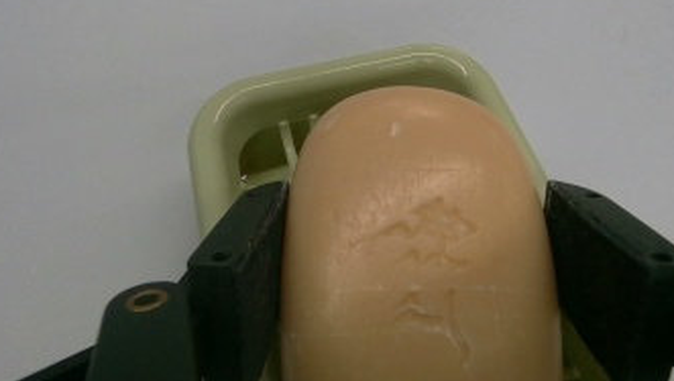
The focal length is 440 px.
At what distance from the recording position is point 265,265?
0.08 meters

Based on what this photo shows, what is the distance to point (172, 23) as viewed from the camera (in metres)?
0.17

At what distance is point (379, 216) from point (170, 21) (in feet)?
0.46

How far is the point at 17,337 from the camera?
12.7 cm

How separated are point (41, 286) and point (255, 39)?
10.8 centimetres

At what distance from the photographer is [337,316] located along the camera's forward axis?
75 mm

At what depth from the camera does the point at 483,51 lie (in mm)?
168

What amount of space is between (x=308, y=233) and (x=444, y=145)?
3.1 cm

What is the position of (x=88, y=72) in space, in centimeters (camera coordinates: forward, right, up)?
(16.5, -8.9, 4.3)

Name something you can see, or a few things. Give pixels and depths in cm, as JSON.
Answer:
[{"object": "pale green soap dish", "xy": [245, 117], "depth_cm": 12.3}]

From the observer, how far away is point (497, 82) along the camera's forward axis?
16.2 cm

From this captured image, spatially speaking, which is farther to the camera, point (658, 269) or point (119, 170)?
point (119, 170)

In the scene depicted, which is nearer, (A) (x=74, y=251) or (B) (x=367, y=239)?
(B) (x=367, y=239)

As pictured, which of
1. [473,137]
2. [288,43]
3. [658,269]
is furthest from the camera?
[288,43]

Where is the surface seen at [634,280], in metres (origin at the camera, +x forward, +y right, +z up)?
(0.065, 0.046, -0.014)

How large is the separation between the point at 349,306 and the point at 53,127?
0.13 m

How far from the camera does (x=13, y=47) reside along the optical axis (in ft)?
0.56

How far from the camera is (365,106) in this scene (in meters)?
0.09
